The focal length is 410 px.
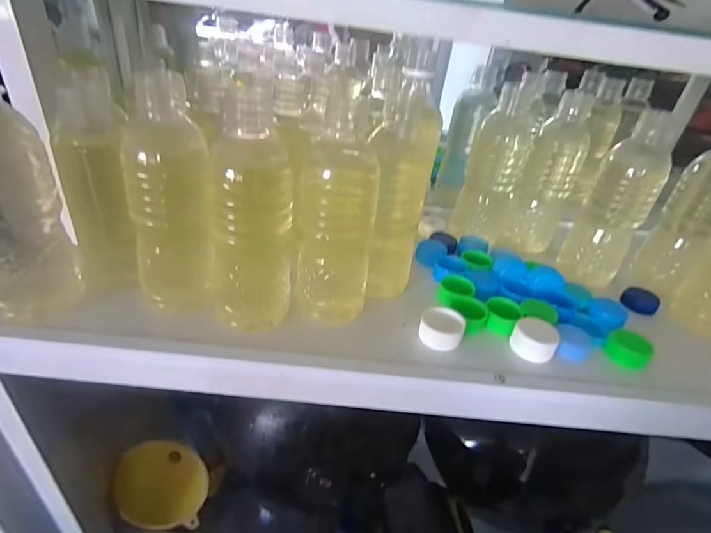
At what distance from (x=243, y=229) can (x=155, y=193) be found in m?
0.066

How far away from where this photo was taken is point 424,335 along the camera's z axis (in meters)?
0.327

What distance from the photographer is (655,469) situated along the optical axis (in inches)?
33.89

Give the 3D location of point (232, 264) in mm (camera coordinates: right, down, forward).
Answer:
(-89, -2, 293)

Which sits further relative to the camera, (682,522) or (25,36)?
(682,522)

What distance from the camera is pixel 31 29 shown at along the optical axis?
0.291 m

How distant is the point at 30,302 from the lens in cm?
29.3

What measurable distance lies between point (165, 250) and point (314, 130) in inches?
5.57

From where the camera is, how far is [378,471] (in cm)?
50.2

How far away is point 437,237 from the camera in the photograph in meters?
0.458

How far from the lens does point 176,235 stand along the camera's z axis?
0.298 meters

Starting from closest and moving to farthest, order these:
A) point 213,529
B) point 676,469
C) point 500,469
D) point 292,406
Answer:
1. point 292,406
2. point 500,469
3. point 213,529
4. point 676,469

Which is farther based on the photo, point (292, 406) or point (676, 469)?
point (676, 469)

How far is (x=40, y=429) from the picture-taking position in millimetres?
476

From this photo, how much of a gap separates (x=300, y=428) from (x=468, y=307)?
24.3cm

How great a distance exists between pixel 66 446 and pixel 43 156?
1.386 ft

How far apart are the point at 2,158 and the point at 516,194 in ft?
1.450

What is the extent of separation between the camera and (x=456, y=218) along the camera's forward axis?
0.473 metres

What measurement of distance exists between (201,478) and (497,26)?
594 mm

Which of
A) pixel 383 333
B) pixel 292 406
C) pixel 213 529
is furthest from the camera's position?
pixel 213 529

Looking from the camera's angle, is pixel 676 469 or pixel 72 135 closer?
pixel 72 135

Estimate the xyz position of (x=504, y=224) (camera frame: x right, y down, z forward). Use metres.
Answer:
(0.170, -0.049, 0.464)

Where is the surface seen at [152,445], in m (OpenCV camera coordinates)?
(-0.274, 0.241, 0.549)
